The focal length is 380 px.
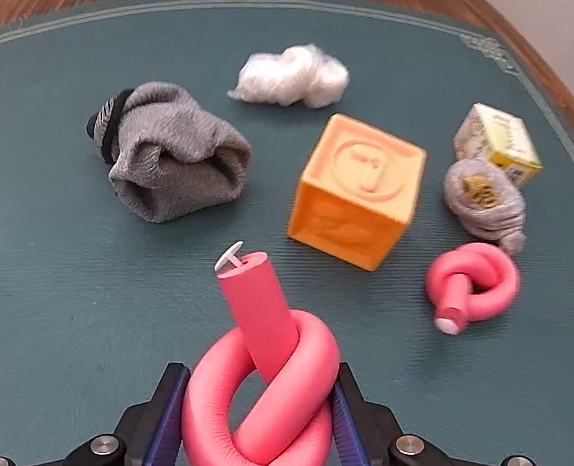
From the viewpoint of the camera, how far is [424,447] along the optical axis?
2.85 inches

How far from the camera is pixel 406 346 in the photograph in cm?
19.5

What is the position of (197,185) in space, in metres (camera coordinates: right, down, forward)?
(-0.047, -0.025, 0.195)

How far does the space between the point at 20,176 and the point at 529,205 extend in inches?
15.37

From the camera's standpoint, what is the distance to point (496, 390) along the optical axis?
0.615ft

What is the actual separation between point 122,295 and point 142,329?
0.074 ft

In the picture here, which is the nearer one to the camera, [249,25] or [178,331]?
[178,331]

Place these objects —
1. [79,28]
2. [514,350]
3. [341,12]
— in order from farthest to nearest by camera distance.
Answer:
[341,12], [79,28], [514,350]

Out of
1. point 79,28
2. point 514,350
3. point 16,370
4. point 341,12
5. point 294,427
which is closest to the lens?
point 294,427

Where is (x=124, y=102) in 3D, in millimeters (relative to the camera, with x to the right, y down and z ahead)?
(-89, -75, 191)

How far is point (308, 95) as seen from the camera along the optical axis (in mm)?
265

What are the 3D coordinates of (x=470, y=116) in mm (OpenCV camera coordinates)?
(141, -91, 258)

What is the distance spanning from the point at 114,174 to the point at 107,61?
187 millimetres

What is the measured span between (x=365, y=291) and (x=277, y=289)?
0.381 ft

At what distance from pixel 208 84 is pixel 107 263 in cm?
16.4

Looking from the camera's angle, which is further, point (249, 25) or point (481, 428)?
point (249, 25)

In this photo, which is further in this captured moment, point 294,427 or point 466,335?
point 466,335

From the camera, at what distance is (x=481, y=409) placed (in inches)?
7.12

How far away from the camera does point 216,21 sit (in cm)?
33.6

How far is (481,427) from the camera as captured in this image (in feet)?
0.57

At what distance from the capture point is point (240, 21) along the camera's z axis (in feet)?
1.12

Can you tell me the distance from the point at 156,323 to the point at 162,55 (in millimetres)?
239

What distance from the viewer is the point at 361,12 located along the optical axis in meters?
0.39
